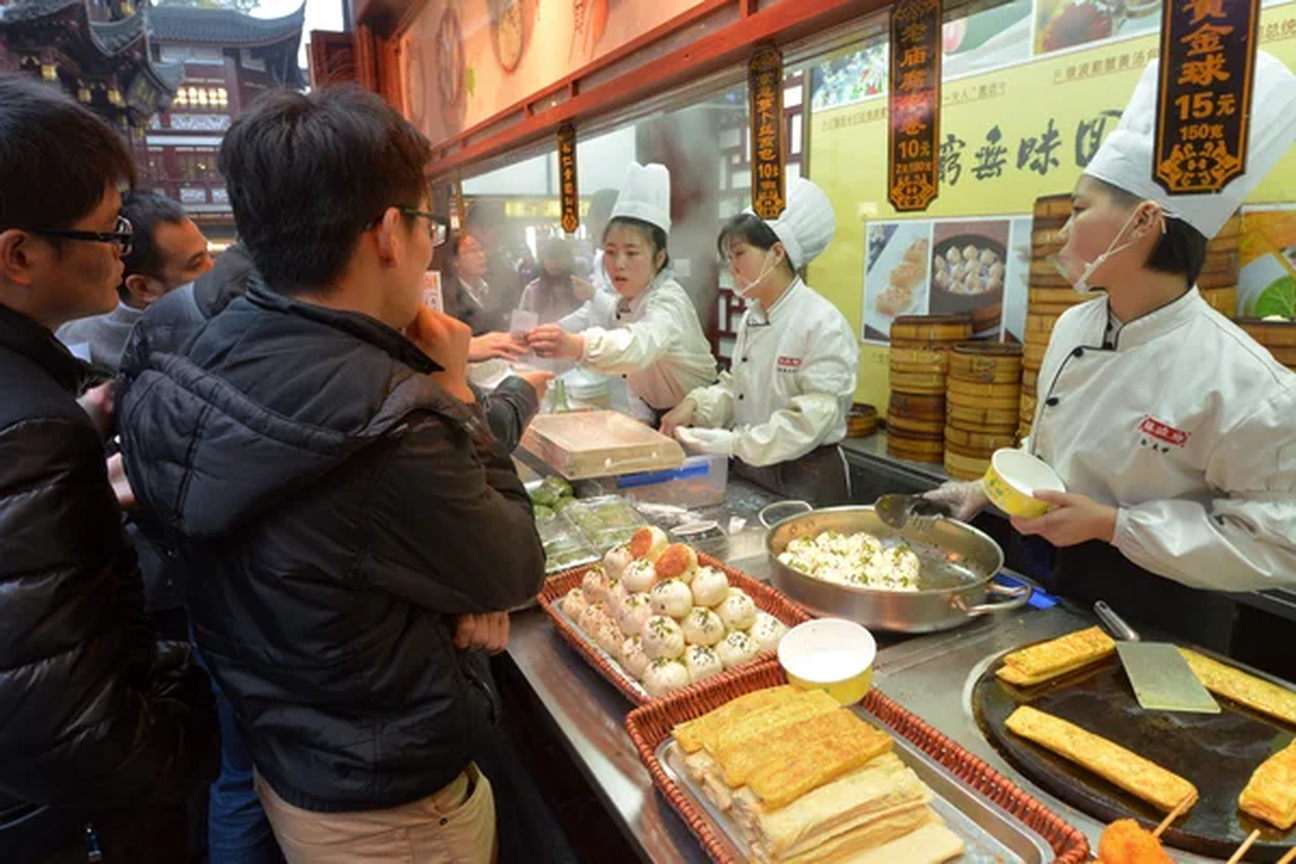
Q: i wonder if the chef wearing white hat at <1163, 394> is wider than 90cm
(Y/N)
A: N
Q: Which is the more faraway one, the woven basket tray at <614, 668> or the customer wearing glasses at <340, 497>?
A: woven basket tray
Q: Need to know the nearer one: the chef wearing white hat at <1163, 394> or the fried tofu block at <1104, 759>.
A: fried tofu block
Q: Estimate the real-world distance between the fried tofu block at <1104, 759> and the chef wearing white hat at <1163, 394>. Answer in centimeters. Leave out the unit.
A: 58.1
